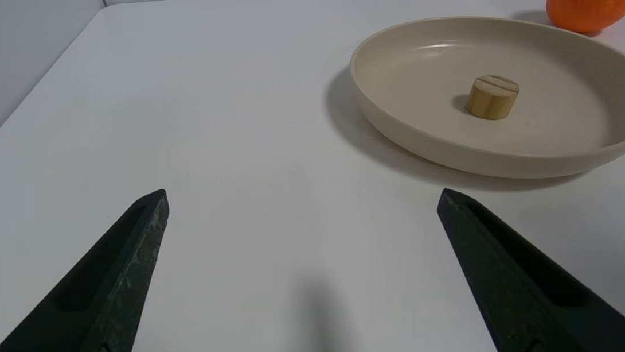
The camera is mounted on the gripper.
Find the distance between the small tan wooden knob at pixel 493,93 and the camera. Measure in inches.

10.6 in.

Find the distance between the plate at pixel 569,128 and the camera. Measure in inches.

10.5 in.

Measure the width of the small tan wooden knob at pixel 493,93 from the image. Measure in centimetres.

3.1 cm.

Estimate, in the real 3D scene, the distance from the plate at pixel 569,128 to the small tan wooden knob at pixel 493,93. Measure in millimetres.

59 mm.

